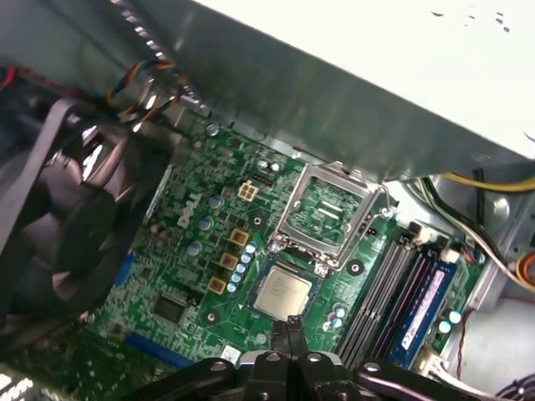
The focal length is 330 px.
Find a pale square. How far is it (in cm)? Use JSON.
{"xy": [283, 294], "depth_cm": 22.6}
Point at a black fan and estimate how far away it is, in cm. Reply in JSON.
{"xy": [50, 209], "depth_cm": 11.8}
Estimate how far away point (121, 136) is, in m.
0.145
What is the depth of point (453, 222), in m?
0.222
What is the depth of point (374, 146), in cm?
14.2
